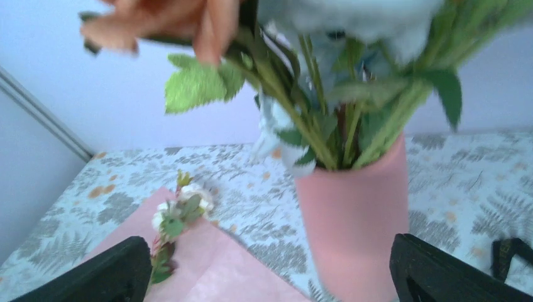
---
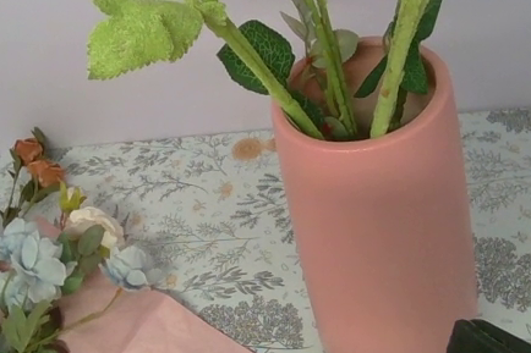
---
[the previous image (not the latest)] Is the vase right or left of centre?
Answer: right
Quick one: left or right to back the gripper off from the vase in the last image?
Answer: left
